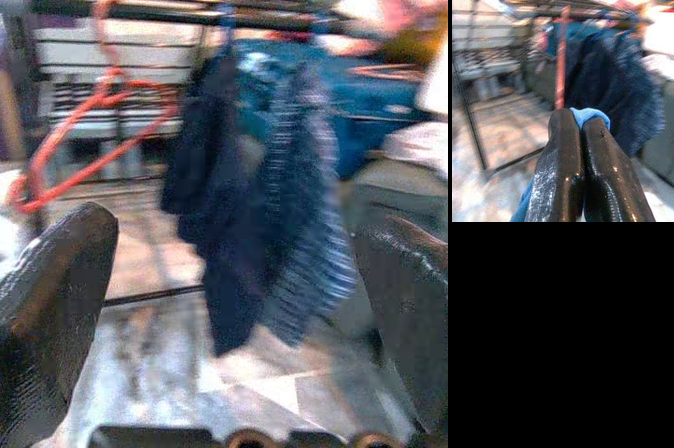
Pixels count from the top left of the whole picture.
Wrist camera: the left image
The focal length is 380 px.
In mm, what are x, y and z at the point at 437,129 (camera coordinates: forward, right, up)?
(818, 449, 200)

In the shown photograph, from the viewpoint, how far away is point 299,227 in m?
0.525

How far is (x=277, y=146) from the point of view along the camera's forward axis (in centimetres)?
53.8

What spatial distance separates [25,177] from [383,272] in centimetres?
56.5

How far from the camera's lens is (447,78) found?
0.849 metres

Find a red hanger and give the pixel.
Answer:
(93, 132)

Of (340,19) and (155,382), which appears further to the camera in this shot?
(155,382)

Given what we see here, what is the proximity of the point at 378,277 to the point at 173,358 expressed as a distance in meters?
0.951

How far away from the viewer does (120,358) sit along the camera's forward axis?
37.46 inches

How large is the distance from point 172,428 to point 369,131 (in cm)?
95.1

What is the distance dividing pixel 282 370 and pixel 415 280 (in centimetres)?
98.6

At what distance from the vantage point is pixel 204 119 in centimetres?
49.5

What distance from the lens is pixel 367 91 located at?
86.7cm

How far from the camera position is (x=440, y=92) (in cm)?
85.6

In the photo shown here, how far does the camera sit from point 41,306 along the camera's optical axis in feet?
0.204

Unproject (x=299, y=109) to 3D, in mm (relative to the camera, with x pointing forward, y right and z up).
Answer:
(523, 104, 157)

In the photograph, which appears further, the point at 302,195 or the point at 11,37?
the point at 11,37

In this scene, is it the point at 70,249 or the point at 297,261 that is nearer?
the point at 70,249
